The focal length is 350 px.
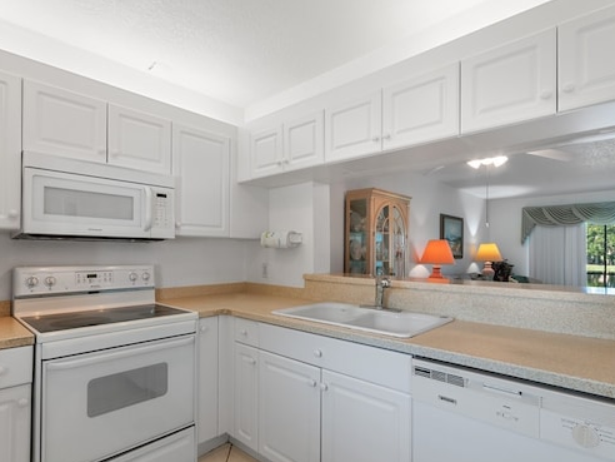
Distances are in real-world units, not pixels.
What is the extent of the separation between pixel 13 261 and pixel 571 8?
9.39 ft

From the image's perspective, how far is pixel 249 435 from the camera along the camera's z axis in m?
2.00

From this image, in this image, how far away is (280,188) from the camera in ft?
9.44

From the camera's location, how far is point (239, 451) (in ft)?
6.93

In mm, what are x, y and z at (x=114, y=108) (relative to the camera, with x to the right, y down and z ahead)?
(-1135, -715, 2031)

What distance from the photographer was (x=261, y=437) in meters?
1.92

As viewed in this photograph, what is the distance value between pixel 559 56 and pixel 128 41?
219 centimetres

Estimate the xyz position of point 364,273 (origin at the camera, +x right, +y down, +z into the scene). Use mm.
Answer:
(495, 380, 3085)

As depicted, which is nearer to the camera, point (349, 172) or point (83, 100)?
point (83, 100)

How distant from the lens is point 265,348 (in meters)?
1.92

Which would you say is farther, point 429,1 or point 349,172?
point 349,172

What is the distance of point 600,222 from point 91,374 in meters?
3.92

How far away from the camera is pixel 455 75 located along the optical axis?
5.38 feet

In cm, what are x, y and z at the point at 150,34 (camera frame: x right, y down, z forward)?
(-91, -113, 202)

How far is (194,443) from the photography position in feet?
6.30

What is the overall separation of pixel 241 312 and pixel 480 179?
3.10m

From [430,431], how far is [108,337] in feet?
4.81

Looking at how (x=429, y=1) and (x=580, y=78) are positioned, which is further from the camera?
(x=429, y=1)

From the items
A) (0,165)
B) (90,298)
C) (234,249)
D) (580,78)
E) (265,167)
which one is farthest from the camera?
(234,249)

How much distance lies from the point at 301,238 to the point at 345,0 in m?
1.52

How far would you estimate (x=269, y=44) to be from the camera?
7.11 ft

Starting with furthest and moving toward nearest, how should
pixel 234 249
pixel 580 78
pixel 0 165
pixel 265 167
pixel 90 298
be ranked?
1. pixel 234 249
2. pixel 265 167
3. pixel 90 298
4. pixel 0 165
5. pixel 580 78

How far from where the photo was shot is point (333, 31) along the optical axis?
2.08 m
